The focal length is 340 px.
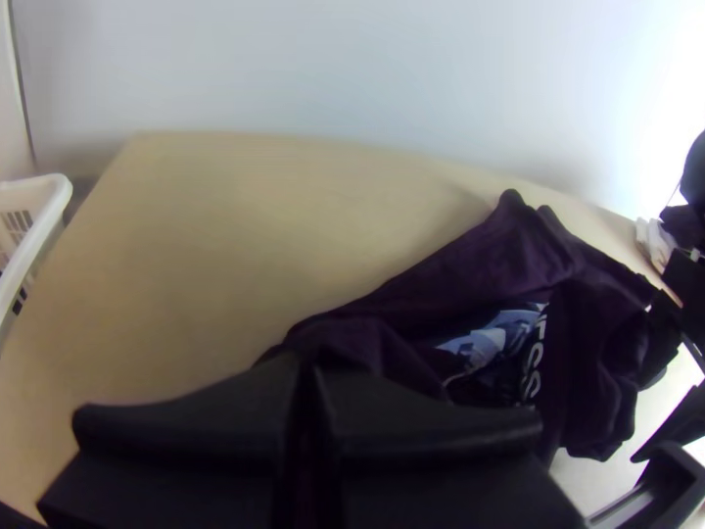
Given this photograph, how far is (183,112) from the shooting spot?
0.50 m

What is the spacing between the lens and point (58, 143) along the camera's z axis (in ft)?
1.55

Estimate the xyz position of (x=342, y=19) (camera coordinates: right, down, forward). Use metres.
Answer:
(-0.001, -0.384, 0.428)

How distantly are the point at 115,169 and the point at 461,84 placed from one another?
57.8cm

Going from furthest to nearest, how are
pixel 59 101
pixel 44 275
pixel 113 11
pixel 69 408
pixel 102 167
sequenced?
pixel 102 167
pixel 59 101
pixel 113 11
pixel 44 275
pixel 69 408

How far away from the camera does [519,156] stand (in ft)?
2.14

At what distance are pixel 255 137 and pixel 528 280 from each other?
400 millimetres

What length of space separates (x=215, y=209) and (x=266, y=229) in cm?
6.2

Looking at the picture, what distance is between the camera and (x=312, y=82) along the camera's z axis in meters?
0.50

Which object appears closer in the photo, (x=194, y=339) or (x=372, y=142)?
(x=194, y=339)

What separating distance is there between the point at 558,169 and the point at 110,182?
2.892ft

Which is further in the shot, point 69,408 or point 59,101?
point 59,101

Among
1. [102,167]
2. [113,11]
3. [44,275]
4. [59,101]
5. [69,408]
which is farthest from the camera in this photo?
[102,167]

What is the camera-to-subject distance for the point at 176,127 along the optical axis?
0.52 m

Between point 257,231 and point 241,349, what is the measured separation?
127 millimetres

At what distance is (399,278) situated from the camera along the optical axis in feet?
0.99

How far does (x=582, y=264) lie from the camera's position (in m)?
0.38

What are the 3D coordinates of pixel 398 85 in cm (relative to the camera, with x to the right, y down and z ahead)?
(8.8, -30.9, 52.7)

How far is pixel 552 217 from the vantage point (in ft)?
1.40

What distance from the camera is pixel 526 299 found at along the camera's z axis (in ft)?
1.02

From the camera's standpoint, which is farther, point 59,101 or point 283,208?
point 59,101

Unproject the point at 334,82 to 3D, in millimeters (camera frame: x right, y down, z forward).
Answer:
(-22, -305, 510)

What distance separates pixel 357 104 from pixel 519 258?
14.81 inches
